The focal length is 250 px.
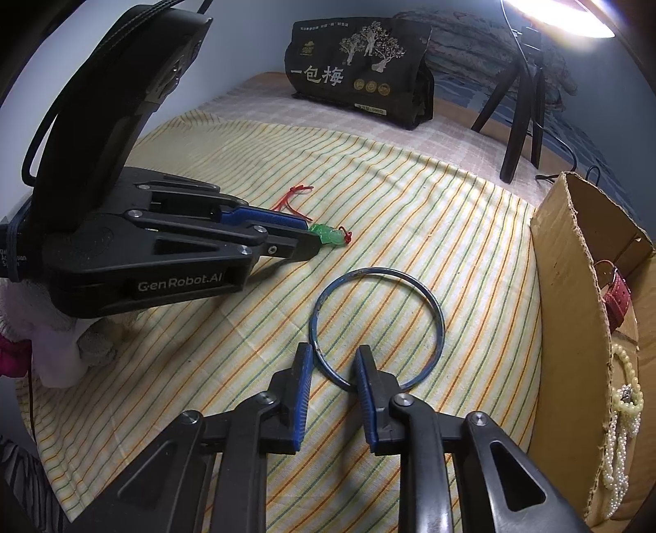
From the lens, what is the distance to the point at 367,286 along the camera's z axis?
0.141 metres

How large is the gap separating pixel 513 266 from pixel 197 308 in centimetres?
21.3

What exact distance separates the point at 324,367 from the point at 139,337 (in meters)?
0.124

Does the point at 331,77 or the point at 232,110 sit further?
the point at 232,110

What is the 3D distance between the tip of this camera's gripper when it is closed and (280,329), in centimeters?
3.0

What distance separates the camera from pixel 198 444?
0.055 metres

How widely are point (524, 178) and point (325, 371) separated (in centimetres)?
30.1

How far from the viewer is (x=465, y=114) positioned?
1.018ft

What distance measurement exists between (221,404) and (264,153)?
8.94 inches

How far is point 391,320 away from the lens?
13.0 cm

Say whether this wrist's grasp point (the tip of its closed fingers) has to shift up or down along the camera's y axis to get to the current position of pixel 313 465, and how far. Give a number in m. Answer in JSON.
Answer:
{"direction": "down", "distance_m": 0.046}

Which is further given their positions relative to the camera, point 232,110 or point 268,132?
point 232,110

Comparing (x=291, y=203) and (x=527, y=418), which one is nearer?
(x=527, y=418)

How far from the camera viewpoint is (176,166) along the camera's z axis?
0.760 ft

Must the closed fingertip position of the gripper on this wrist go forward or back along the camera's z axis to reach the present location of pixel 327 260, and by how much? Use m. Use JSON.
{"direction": "forward", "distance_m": 0.024}

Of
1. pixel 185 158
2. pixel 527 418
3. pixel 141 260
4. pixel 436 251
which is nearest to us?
pixel 141 260

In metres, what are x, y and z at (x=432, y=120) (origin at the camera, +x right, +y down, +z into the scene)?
(0.145, -0.234, 0.281)

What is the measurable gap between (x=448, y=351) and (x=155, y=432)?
170 mm

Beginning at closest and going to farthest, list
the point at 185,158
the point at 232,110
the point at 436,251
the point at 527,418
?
the point at 527,418
the point at 436,251
the point at 185,158
the point at 232,110

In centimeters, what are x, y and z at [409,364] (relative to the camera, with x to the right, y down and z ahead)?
(4.0, 4.0, 11.7)

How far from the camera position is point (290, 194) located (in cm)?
18.9

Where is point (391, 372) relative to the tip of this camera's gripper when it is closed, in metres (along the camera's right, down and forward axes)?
(0.029, 0.006, -0.013)

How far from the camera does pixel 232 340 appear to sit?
0.128 m

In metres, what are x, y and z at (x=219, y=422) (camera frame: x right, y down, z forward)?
(-0.035, 0.044, 0.066)

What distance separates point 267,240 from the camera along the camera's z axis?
0.125 meters

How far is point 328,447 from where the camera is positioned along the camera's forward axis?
0.099 meters

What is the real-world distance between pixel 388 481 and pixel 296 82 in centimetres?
48.0
